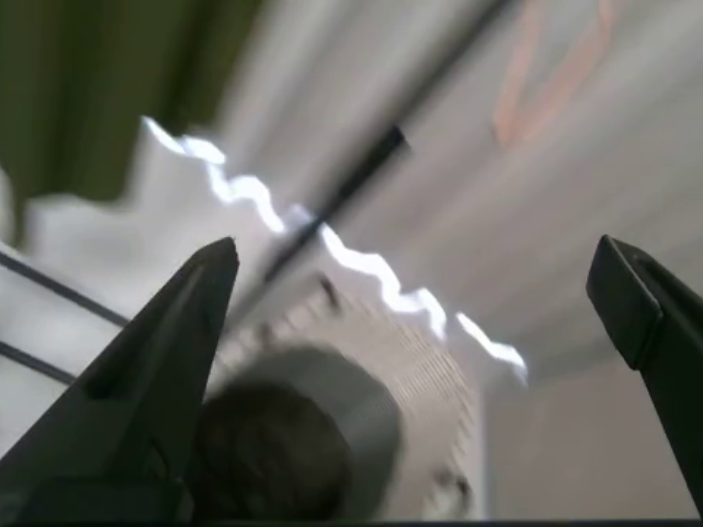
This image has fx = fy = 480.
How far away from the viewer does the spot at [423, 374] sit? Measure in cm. Roughly 82 centimetres.
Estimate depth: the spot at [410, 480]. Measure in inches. The spot at [410, 480] sits about 28 inches away.
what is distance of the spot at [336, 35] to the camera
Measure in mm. The camera is 1028 millimetres from the spot at [336, 35].
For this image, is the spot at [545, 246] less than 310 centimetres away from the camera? yes
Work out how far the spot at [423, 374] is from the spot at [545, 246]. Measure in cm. It's about 64 centimetres.
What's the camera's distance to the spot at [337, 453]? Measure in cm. The depth is 91 centimetres.
